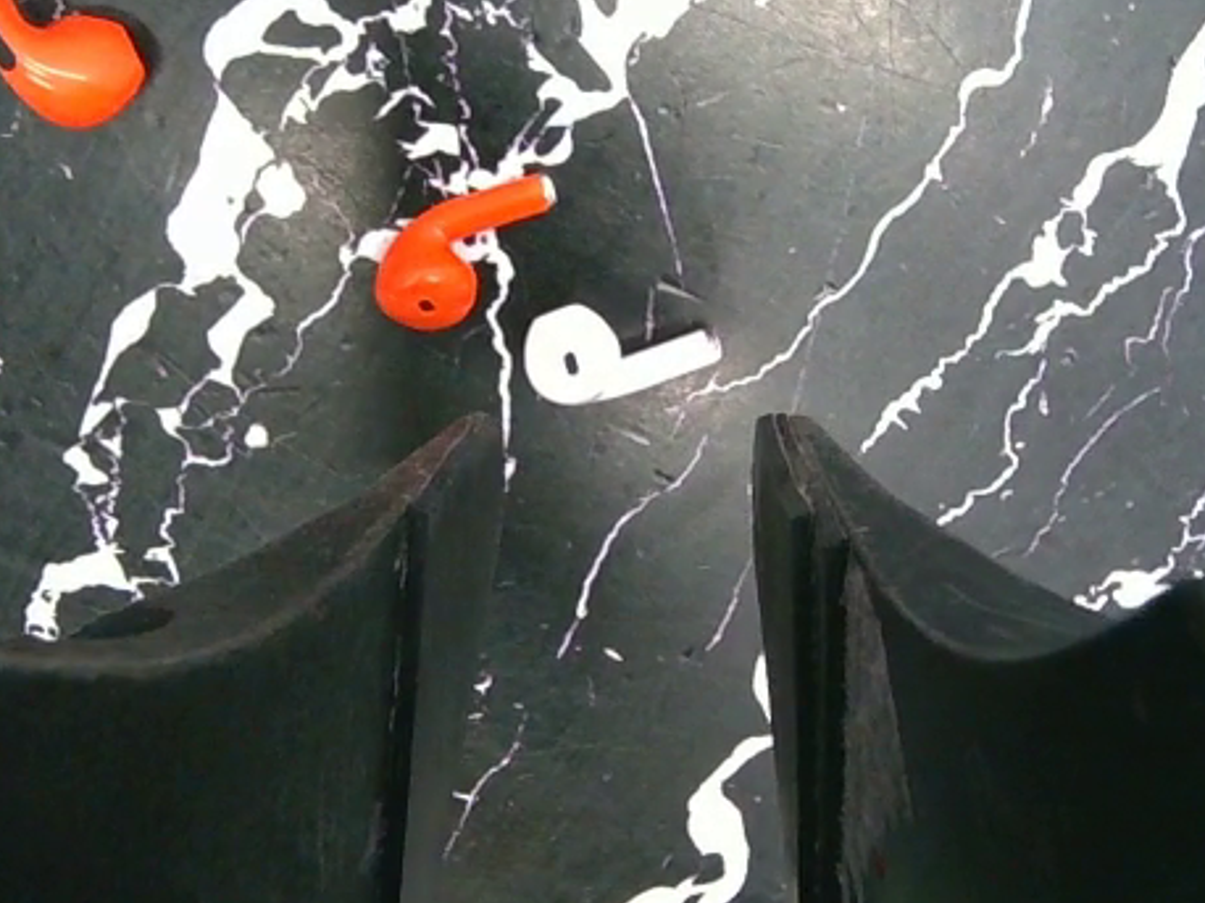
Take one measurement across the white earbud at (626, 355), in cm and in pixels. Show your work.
Physical span ≈ 3.4 cm
Edges: (524, 355), (719, 355)
Apparent span = 719 − 524 = 195 px
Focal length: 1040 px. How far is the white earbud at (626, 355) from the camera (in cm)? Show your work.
Distance from the camera = focal length × physical span / apparent span = 1040 × 3.4 / 195 = 18.1 cm
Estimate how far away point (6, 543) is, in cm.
17.5
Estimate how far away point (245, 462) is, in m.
0.18
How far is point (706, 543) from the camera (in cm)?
19.8
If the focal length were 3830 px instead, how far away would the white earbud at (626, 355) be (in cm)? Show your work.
Distance from the camera = focal length × physical span / apparent span = 3830 × 3.4 / 195 = 66.8 cm
